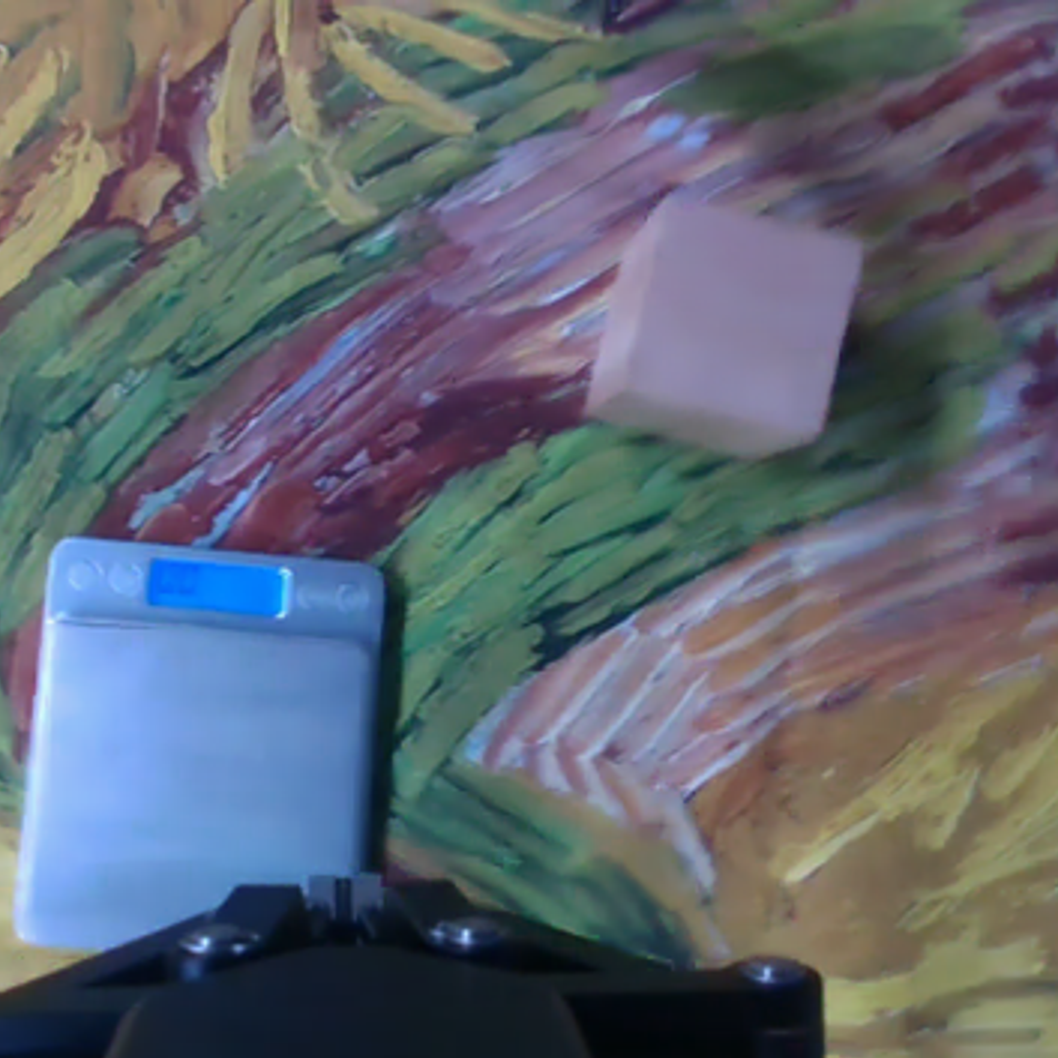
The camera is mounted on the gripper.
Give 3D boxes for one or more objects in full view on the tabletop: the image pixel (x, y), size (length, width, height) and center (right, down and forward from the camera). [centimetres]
pink block: [723, 331]; [6.3, 6.2, 6.0]; [5.3, -5.7, 42.1] cm

